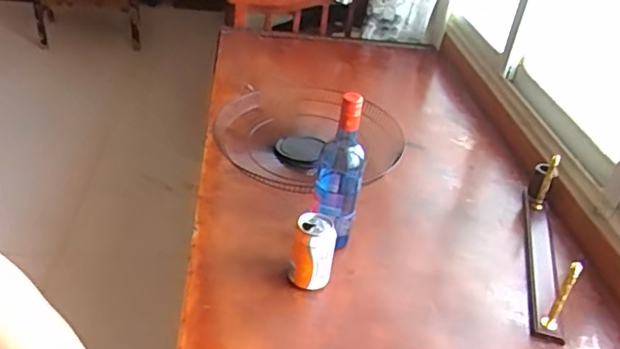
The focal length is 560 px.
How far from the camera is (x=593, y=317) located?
94.6cm

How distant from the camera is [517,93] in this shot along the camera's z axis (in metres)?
1.53

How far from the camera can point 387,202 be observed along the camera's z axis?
112.0cm

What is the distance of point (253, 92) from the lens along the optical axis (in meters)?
1.41

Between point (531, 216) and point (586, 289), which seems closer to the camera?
point (586, 289)

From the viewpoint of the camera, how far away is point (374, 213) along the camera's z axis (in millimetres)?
1087

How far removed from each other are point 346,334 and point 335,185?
0.870 ft

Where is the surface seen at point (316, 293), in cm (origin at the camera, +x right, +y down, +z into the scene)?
(1.0, 19.0, 90.1)

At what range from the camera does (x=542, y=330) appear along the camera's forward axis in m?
0.89

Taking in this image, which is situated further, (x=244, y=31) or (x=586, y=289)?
(x=244, y=31)

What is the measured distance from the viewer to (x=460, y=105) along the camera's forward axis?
1.57 meters

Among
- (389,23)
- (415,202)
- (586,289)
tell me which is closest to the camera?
(586,289)

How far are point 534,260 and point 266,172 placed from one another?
21.76 inches

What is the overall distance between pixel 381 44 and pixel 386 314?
1.26m

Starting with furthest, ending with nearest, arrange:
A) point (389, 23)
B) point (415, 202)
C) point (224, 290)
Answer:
1. point (389, 23)
2. point (415, 202)
3. point (224, 290)

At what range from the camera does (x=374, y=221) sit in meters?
1.07

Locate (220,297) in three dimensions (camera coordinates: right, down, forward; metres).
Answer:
(-0.140, 0.192, 0.881)

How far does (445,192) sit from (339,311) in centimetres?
45.3

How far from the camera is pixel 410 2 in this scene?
1.90 meters

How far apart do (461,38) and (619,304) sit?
1163mm

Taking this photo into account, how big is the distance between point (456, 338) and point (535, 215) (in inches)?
16.51

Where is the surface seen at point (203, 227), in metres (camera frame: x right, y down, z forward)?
(-0.193, 0.096, 1.017)

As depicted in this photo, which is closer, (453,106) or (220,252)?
(220,252)
